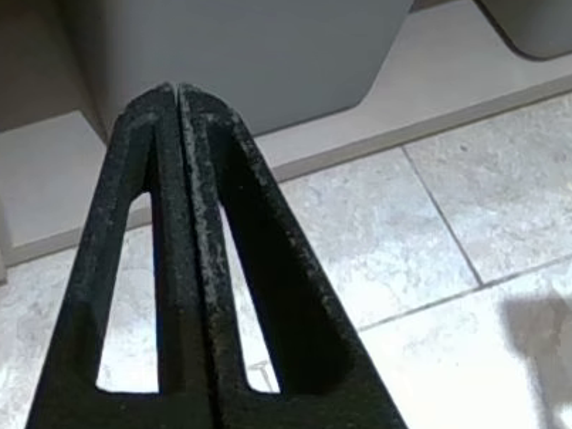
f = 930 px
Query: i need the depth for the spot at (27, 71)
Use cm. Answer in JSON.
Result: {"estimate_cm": 78.5}
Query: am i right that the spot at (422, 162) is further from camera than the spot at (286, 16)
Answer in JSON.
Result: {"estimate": true}
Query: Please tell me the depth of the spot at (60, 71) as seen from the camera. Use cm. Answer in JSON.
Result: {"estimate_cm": 79.0}
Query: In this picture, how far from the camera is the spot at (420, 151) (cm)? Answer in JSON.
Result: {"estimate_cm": 86.2}
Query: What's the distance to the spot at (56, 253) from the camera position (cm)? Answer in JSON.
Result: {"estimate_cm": 76.7}
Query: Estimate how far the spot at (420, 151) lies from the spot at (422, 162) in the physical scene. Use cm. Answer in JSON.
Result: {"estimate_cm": 1.1}
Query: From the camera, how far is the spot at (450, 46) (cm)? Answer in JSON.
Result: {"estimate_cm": 86.6}
